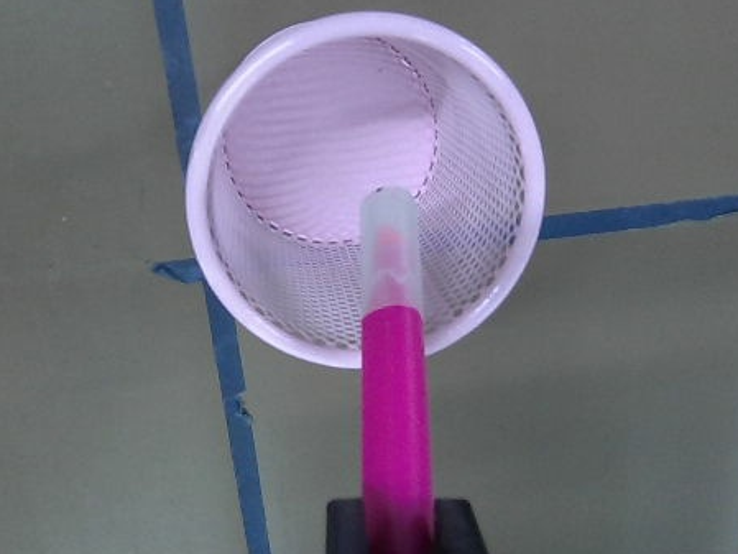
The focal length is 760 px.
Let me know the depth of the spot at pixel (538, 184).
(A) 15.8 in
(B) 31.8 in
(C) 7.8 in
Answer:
(C)
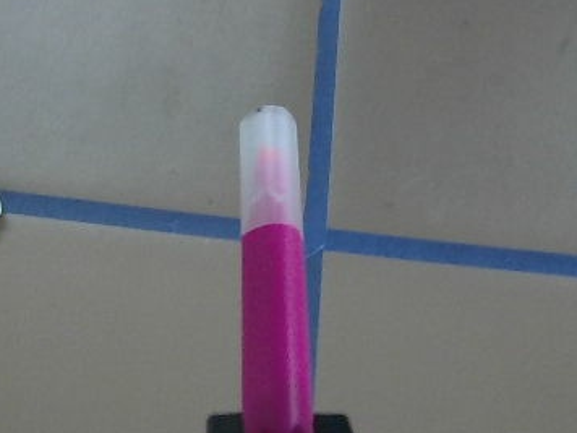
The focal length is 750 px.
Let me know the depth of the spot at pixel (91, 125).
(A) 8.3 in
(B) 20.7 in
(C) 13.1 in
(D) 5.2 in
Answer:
(C)
